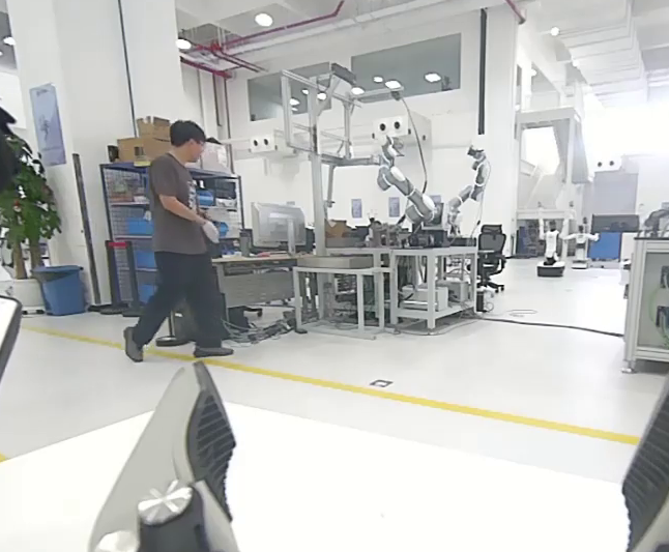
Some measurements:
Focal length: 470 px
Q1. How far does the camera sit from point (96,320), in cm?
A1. 526.4 centimeters.

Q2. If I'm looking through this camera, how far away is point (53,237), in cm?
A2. 541.3 centimeters.

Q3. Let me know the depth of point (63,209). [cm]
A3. 513.7 centimeters.

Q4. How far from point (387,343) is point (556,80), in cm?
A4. 511.2 centimeters.

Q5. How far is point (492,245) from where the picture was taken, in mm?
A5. 4648 millimeters.

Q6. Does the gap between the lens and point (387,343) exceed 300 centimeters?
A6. Yes.

